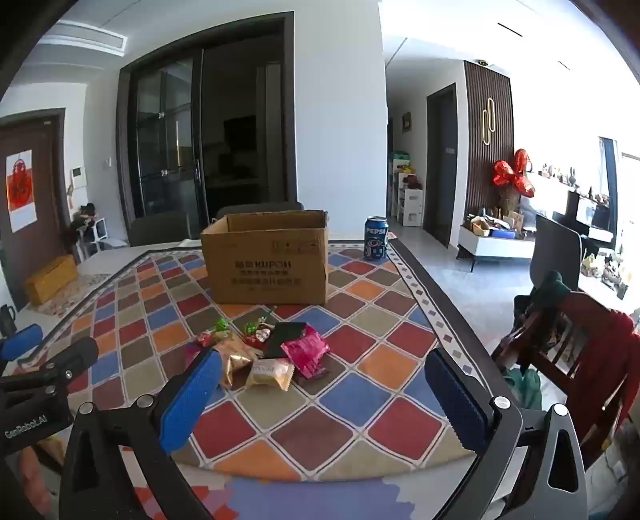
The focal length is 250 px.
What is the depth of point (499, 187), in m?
2.069
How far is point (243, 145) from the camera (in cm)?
171.8
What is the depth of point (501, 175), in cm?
194.3
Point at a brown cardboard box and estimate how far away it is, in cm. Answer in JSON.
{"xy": [259, 257], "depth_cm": 41.6}
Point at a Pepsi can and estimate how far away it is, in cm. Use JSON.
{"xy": [376, 228], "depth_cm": 60.7}
